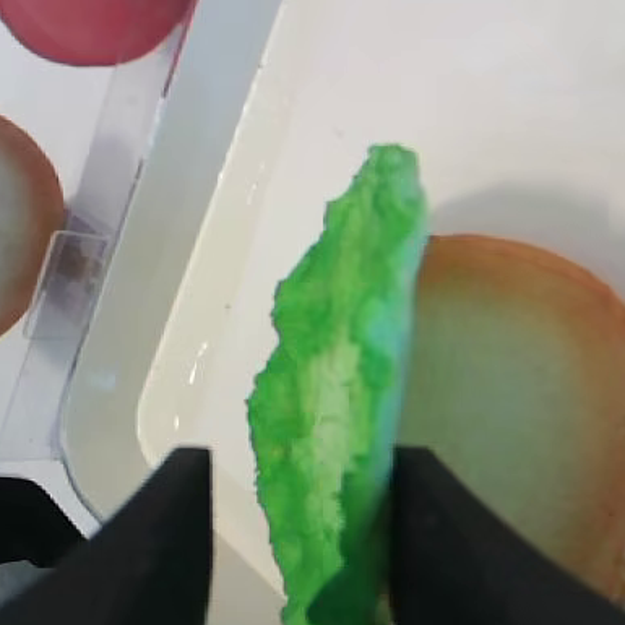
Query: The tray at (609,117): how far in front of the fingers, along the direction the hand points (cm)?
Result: ~8.2 centimeters
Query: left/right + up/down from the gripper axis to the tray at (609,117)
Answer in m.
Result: right: 0.071 meters, then up: 0.048 meters
